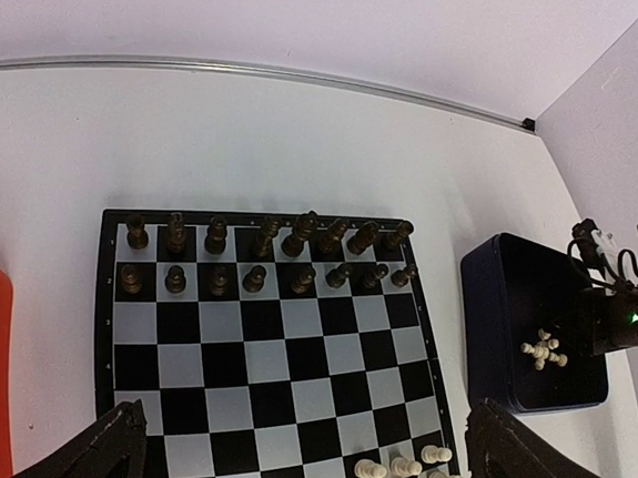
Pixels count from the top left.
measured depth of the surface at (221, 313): 269 mm
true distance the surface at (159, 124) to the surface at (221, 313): 205 mm
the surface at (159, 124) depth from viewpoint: 343 mm
